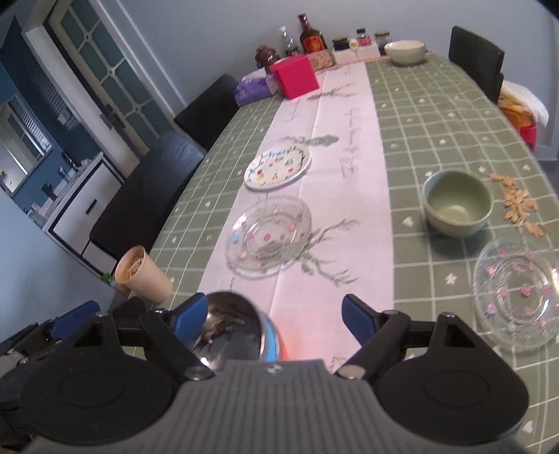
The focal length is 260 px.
Estimate the distance between the camera and the surface at (416, 141). Give it in mm. Leave out the unit. 423
I need to know: is the surface at (226, 67) over 400 mm from the camera? Write 1 for yes and 0 for no. 1
Give me the depth of the surface at (290, 238). Give it in mm. Leave out the unit. 396
How far from the camera would you say the surface at (415, 328) is? Give it in mm. Leave out the unit. 79
